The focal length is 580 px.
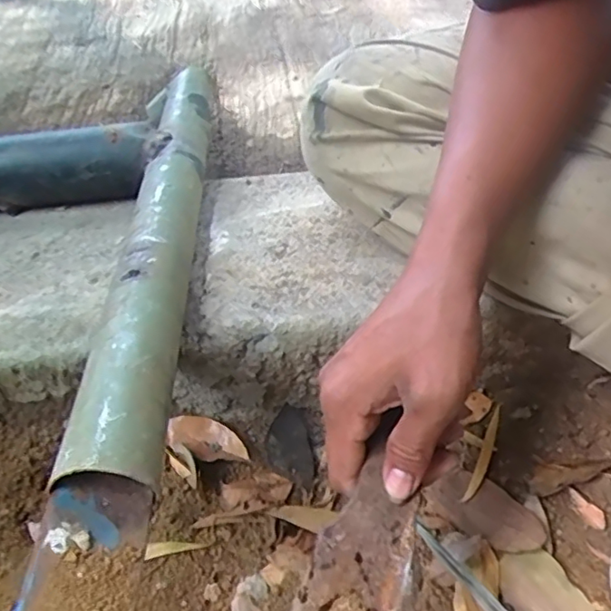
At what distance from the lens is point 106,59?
105.8cm

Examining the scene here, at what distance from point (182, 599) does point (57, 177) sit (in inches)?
15.42

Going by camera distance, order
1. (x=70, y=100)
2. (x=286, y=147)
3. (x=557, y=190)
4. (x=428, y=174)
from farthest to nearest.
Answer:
(x=70, y=100) → (x=286, y=147) → (x=428, y=174) → (x=557, y=190)

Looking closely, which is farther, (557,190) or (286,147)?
(286,147)

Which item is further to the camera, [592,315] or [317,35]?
[317,35]

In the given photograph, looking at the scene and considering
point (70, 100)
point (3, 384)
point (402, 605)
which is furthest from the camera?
point (70, 100)

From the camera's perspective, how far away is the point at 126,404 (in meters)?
0.318

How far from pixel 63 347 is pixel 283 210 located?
23.8cm

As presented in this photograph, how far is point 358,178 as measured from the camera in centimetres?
43.4

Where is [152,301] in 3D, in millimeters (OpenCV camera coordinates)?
(-103, -3, 386)

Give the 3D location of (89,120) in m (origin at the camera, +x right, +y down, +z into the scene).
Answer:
(-0.339, -0.291, 0.902)

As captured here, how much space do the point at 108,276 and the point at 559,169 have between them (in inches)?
14.16

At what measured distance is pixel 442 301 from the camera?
0.956ft

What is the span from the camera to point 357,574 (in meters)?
0.278

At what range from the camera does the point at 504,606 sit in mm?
385

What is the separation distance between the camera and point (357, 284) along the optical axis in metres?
0.461

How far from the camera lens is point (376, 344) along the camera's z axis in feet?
0.969

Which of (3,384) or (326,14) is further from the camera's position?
(326,14)

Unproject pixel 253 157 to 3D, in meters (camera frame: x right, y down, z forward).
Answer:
(-0.070, -0.198, 0.769)

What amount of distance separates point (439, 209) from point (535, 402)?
0.239m

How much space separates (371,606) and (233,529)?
0.184 metres

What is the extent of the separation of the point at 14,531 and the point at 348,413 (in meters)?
0.299

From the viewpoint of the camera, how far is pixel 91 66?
1.045 m
